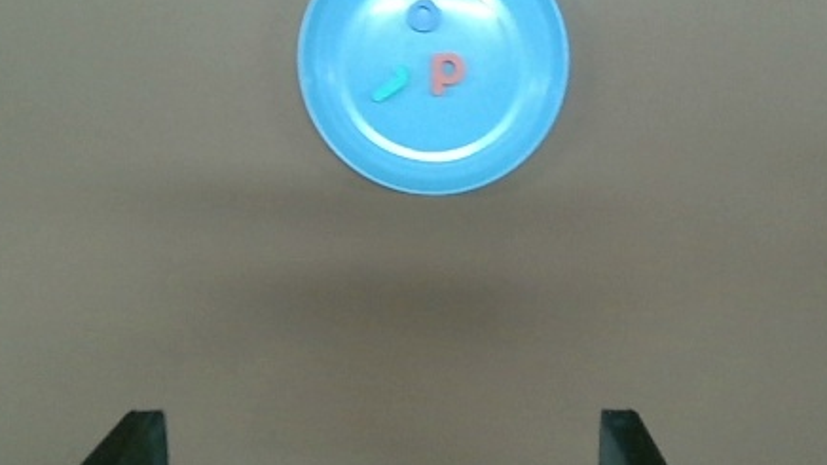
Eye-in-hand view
Should the hand be moved left or right to match up with the blue plate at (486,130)?
=> right
How much reach is still needed along the approach axis to get level with the blue plate (cm)? Just the number.
=> 40.2
